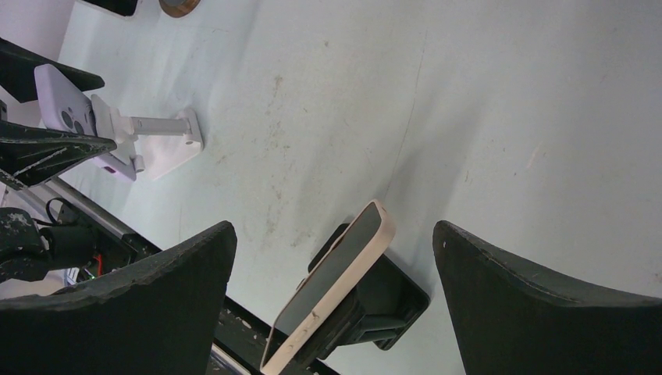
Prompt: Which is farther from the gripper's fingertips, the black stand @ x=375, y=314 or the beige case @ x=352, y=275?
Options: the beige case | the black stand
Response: the black stand

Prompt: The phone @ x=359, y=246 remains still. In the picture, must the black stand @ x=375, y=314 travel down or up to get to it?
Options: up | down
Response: up

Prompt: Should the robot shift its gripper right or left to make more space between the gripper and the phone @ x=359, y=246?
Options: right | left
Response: left

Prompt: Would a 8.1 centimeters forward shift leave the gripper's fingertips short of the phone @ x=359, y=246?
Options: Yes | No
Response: No

